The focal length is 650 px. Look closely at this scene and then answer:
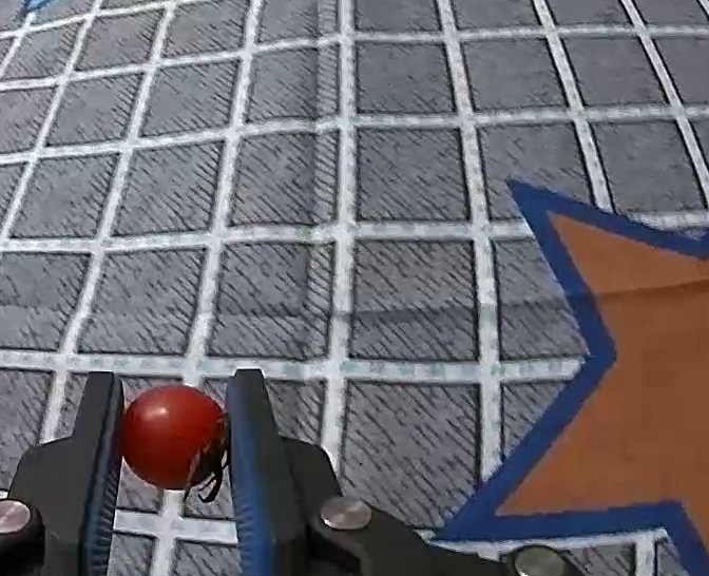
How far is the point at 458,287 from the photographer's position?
176mm

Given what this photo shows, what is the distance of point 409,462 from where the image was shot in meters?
0.153

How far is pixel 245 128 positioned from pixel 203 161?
0.75 inches

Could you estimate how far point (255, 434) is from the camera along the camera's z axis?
99mm

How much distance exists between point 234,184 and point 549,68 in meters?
0.118

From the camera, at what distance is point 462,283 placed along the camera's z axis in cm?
17.7

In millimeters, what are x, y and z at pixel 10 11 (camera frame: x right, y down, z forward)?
(-170, -142, 274)

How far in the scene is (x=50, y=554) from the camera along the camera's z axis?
0.223 feet

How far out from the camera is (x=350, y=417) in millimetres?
160

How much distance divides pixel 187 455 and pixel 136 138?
0.476 ft

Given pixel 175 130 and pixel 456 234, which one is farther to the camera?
pixel 175 130

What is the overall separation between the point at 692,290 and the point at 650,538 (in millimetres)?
69

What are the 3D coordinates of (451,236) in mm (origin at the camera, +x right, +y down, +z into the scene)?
(28, -14, 185)

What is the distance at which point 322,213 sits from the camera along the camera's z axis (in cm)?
19.2

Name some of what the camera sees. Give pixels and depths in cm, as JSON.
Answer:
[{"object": "orange star", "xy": [704, 386], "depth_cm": 15.5}]

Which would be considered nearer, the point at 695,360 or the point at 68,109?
the point at 695,360

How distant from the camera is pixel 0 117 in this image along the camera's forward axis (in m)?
0.232
